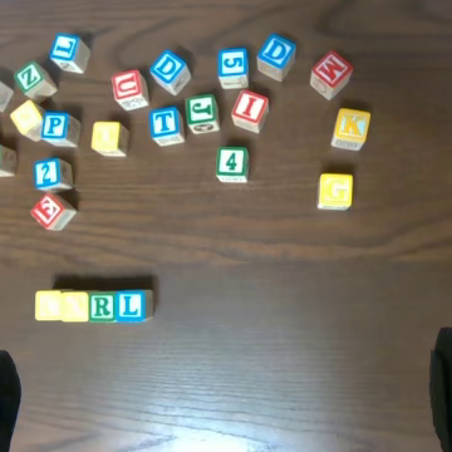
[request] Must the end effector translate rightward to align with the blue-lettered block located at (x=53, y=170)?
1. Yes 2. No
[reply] 2
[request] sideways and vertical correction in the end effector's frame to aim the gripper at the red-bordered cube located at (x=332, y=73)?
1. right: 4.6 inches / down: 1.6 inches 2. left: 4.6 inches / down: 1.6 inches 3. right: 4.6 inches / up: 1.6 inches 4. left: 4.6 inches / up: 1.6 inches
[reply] 3
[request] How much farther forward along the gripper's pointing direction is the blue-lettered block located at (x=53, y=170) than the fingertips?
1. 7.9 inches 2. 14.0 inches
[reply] 2
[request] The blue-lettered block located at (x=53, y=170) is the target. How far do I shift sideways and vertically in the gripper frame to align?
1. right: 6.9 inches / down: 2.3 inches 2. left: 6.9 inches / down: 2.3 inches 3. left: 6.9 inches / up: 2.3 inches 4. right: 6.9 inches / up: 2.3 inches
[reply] 2
